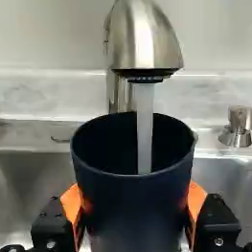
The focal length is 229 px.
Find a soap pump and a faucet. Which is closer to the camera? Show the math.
Soap pump: pixel (238, 126), depth ≈ 37.1 cm
Faucet: pixel (142, 38), depth ≈ 14.2 cm
Depths: 14.2 < 37.1
Closer: faucet
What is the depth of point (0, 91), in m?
0.47
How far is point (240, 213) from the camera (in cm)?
37.8
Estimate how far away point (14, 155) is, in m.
0.39
